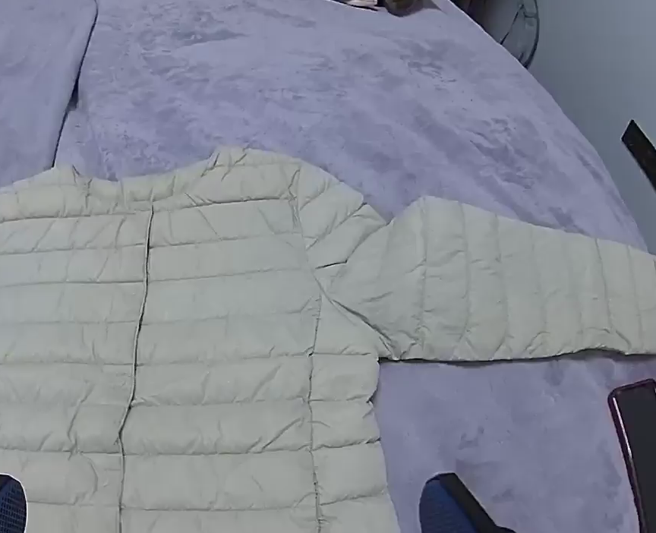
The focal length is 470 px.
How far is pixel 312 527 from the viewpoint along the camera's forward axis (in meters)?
0.28

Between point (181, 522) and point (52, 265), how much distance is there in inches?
10.87

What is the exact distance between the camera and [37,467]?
0.27 m

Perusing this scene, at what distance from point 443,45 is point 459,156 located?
30.1 centimetres

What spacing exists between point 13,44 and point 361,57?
627 millimetres

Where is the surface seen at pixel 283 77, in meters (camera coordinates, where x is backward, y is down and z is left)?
(-0.626, -0.270, 0.051)

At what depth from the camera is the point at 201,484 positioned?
0.29m

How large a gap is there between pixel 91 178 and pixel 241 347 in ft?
0.89

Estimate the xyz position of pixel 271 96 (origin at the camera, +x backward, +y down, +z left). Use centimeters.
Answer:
(-59.2, -22.8, 6.5)

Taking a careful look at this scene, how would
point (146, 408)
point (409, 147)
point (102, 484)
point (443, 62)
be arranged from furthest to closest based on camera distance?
point (443, 62) > point (409, 147) > point (146, 408) > point (102, 484)

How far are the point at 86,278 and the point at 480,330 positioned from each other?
360mm

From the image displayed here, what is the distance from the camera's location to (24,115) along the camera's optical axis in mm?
538

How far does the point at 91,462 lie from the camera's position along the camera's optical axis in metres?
0.28

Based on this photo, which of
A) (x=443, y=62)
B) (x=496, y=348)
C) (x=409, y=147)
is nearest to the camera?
(x=496, y=348)

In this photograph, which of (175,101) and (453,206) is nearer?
(453,206)

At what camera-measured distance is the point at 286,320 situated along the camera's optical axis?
387 millimetres

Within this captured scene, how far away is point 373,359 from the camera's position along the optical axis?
1.211 feet

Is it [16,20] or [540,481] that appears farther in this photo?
[16,20]

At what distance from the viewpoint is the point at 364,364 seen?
1.200ft

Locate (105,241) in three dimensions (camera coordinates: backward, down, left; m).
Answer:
(-0.418, -0.029, 0.213)

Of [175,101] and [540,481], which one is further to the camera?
[175,101]

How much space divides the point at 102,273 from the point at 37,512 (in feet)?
0.74

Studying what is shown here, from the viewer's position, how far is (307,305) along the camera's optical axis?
0.40m
